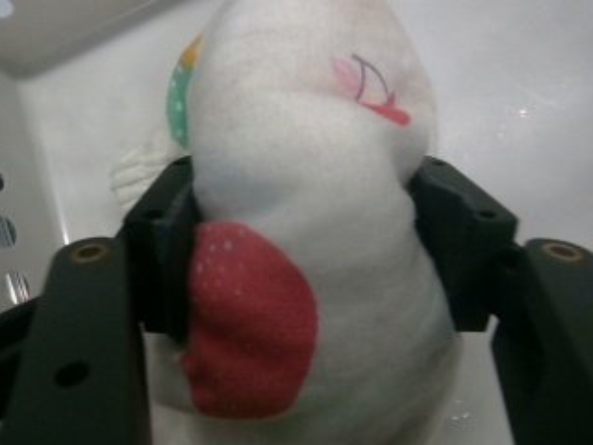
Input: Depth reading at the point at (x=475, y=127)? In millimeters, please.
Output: 108 millimetres.
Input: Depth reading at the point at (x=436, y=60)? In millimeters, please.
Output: 110 millimetres.
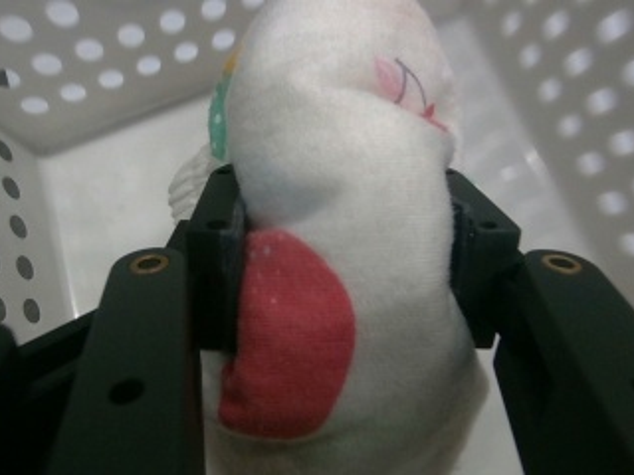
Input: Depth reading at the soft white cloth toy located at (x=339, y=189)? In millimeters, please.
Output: 81 millimetres.
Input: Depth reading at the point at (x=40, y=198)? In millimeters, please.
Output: 163 millimetres.
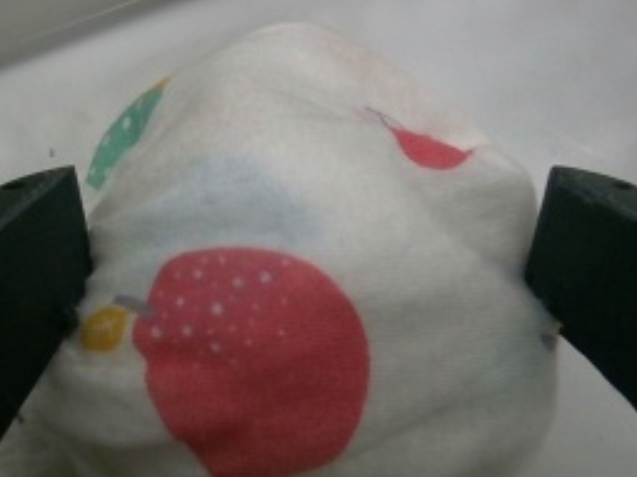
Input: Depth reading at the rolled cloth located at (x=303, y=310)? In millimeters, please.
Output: 75 millimetres.
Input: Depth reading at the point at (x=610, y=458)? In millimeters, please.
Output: 119 millimetres.
